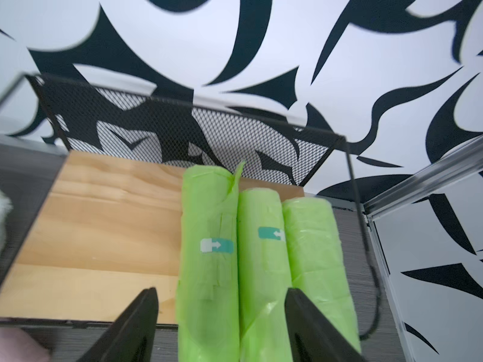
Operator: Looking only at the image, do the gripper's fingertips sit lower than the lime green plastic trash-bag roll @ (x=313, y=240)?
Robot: Yes.
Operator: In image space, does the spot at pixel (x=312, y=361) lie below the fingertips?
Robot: Yes.
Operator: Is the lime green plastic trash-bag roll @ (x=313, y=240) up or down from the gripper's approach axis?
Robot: It's down in the gripper's frame.
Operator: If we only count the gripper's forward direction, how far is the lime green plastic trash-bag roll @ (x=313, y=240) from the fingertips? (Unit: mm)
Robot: 80 millimetres.
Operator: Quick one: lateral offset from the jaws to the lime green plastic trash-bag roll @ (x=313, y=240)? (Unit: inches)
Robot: Something like 3.1 inches to the right.
